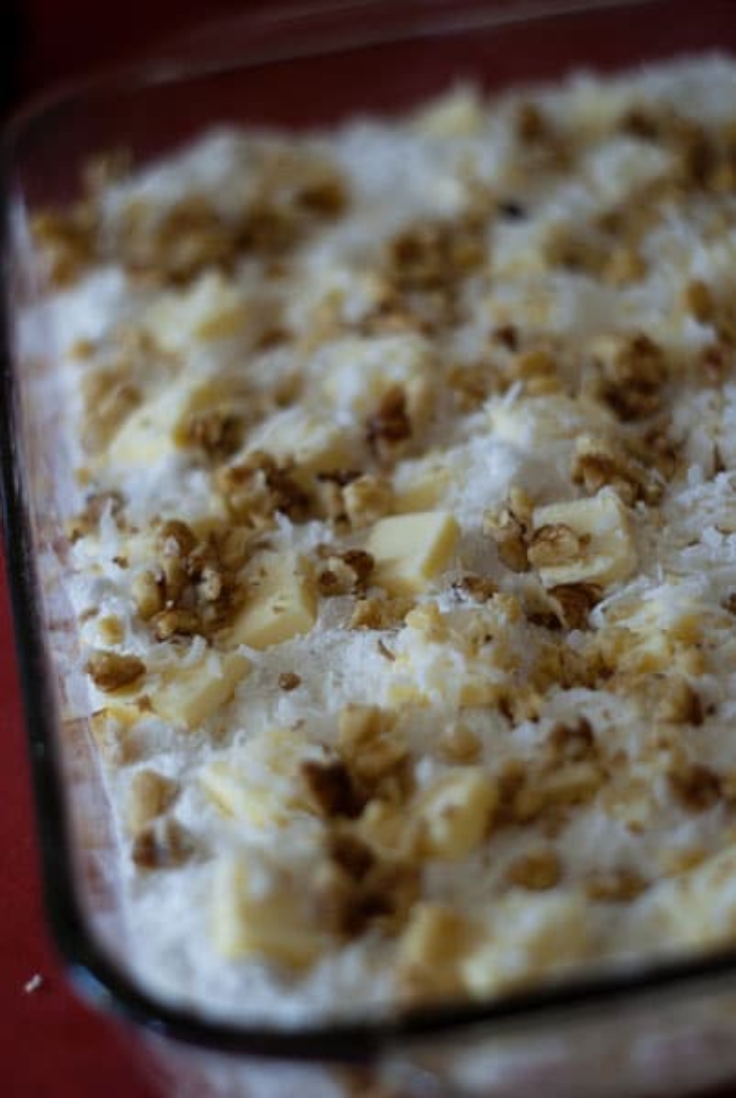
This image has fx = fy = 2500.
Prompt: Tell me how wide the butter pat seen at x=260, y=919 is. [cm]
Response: About 2.1 centimeters

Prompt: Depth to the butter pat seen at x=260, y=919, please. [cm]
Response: About 41.5 centimeters

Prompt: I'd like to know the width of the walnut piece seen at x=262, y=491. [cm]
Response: About 1.4 centimeters

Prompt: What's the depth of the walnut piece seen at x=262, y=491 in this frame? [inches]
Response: About 19.5 inches

